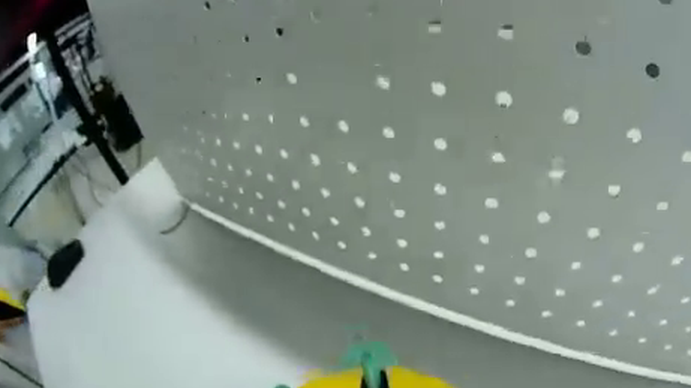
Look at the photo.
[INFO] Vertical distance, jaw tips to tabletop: 4in
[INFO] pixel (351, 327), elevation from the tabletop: 0in
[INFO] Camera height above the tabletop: 9in
